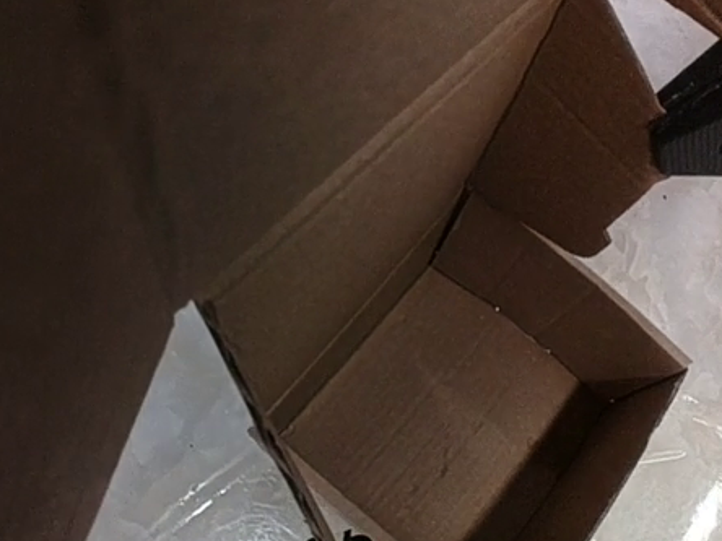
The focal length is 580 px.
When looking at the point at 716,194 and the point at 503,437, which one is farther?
the point at 716,194

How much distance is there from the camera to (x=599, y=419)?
214 mm

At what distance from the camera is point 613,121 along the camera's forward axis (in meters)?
0.120

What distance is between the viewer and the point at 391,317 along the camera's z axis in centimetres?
22.7

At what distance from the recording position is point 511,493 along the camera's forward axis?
0.204 metres

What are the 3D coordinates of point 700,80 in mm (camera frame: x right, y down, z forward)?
(71, -39, 101)

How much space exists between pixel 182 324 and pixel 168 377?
2.8cm

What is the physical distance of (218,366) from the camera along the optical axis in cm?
24.8

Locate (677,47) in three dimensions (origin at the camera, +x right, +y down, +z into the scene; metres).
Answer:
(0.237, -0.165, 0.363)

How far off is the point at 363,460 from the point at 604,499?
0.290 feet

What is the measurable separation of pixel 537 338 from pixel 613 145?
0.117 m

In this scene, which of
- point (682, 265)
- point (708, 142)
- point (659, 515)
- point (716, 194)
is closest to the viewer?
point (708, 142)

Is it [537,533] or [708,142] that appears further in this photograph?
[537,533]

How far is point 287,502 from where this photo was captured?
215mm

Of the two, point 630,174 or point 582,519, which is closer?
point 630,174

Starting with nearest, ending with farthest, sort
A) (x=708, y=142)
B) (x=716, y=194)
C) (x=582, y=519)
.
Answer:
1. (x=708, y=142)
2. (x=582, y=519)
3. (x=716, y=194)

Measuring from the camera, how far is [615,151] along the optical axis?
125mm

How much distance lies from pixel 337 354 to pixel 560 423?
9.6cm

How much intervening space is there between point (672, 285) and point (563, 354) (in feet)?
0.291

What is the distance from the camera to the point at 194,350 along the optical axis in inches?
9.92

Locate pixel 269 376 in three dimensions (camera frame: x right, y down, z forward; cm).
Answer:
(-2.2, 2.6, 13.8)

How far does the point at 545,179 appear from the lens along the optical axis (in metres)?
0.149

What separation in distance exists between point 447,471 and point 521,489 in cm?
3.0
